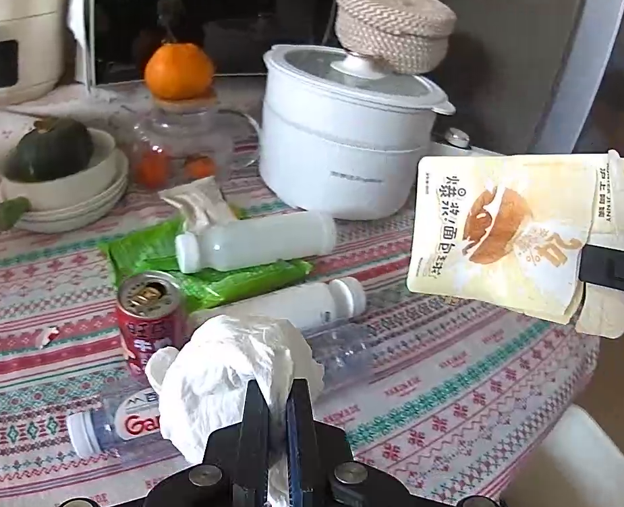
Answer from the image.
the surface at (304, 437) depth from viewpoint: 8 cm
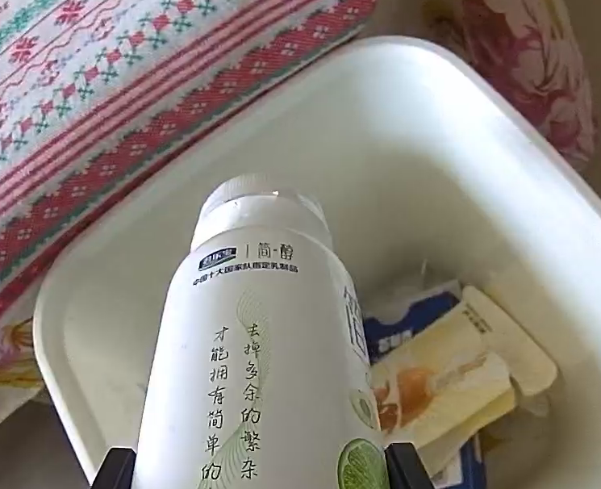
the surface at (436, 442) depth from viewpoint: 32 cm
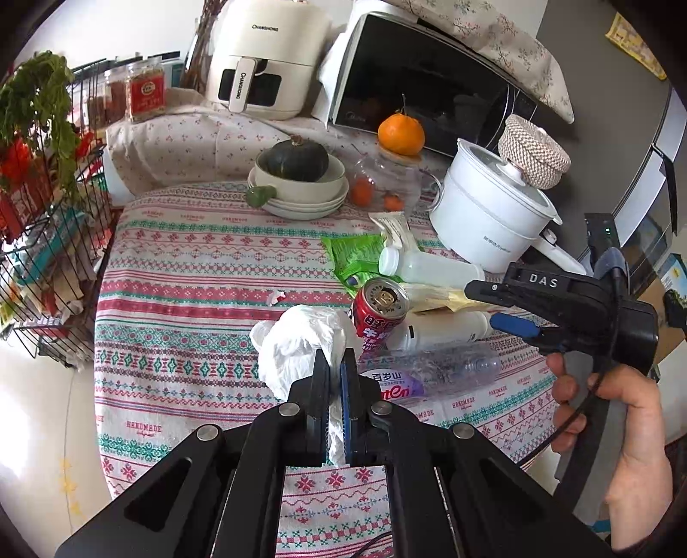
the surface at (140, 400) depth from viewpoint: 18 cm
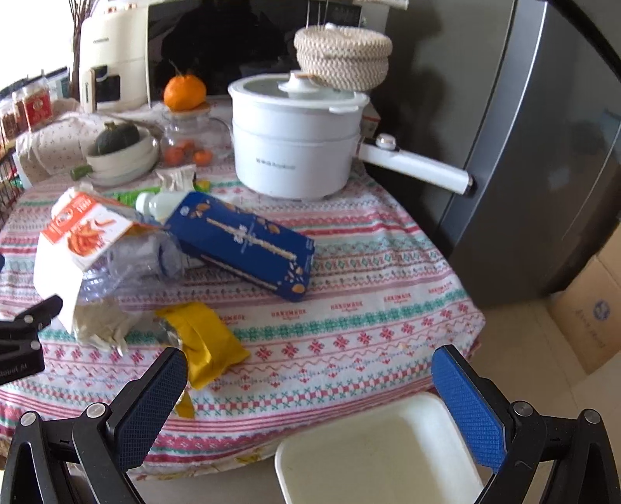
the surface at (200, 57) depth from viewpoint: 43 cm
